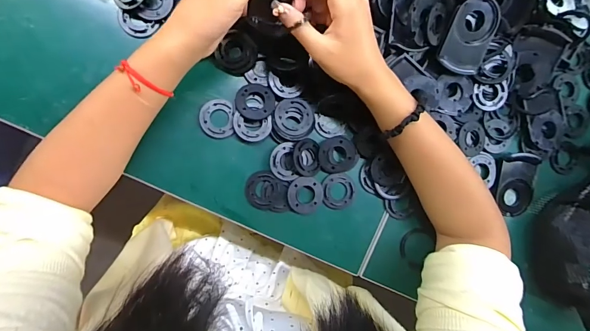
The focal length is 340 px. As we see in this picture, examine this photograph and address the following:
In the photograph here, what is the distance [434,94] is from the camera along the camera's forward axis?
403 mm

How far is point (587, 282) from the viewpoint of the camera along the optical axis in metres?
0.441

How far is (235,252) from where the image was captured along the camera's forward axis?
1.642ft

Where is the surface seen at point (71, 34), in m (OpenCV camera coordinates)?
(-0.245, -0.143, 0.377)

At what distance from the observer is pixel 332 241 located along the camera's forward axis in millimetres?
425

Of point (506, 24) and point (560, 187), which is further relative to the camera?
point (560, 187)

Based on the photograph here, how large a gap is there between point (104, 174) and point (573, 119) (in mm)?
592

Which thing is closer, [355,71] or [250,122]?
[355,71]

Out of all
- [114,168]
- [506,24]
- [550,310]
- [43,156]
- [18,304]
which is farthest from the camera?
[550,310]

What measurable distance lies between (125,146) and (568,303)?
57.4 centimetres

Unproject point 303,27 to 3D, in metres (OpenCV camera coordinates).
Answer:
(0.008, -0.129, 0.321)

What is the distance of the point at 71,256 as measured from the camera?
31.1 centimetres

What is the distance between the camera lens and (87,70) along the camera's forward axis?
1.259 ft

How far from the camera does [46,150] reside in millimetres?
323

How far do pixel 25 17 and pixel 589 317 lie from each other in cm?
76.1

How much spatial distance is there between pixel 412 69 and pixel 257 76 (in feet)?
0.594

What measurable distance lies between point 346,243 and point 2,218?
0.351 meters

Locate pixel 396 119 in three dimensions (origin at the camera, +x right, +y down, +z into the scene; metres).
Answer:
(0.105, -0.048, 0.358)

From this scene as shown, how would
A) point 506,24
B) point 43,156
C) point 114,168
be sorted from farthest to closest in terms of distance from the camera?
point 506,24 > point 114,168 > point 43,156

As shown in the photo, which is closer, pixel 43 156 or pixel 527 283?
pixel 43 156

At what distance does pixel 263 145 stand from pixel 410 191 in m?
0.192

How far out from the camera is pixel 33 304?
10.20 inches

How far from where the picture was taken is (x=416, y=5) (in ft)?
1.212
